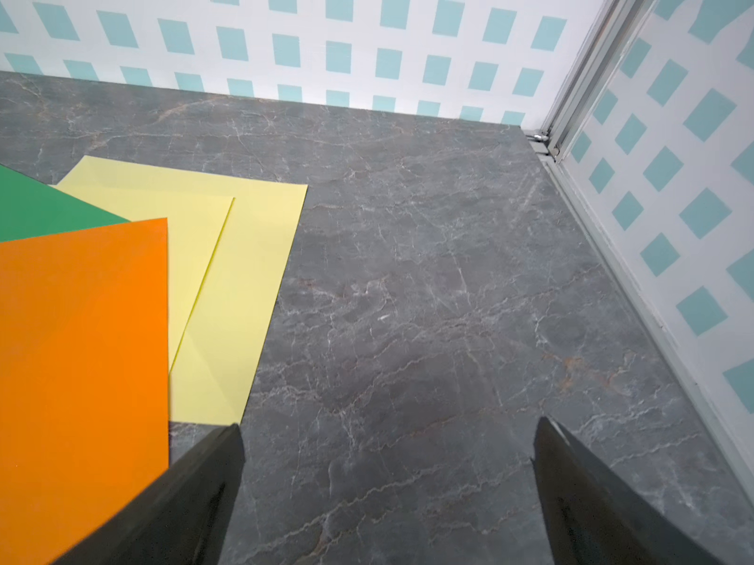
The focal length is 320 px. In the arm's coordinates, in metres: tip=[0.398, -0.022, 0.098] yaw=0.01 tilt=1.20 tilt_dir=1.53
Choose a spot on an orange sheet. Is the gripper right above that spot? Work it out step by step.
Orange sheet: pixel (53, 307)
Going straight down, the gripper lands at: (362, 501)
Offset right in the image ~ -0.191 m
Offset up in the image ~ 0.086 m
Image right, in the arm's axes = (cos(yaw), sin(yaw)) = (cos(0.01), sin(0.01)) = (1.000, 0.010)
Image up, in the arm's axes = (-sin(yaw), cos(yaw)) = (-0.010, 1.000)
Move = offset right * image right + offset up * image up = -0.191 * (1.000, 0.010) + 0.086 * (-0.010, 1.000) = (-0.192, 0.084) m
Goal = tip + move = (0.398, -0.022) + (-0.192, 0.084) = (0.206, 0.062) m
Distance to move = sqrt((-0.192)**2 + 0.084**2) = 0.210 m
Lined up (within 0.02 m)? 0.210 >= 0.02, so no
